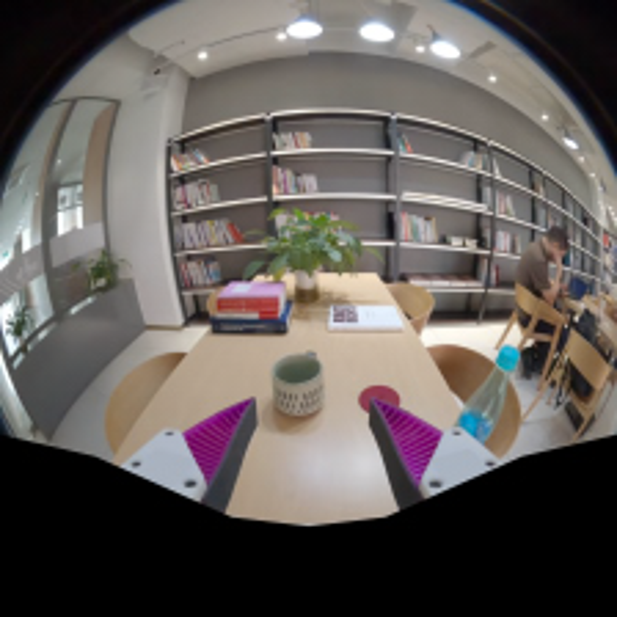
The width of the patterned cup located at column 298, row 387 is 86 mm.
In this image, the depth of the patterned cup located at column 298, row 387 is roughly 389 mm.
In the depth comparison of the leafy potted plant located at column 309, row 246 and the light wooden table located at column 309, row 414, the closer one is the light wooden table.
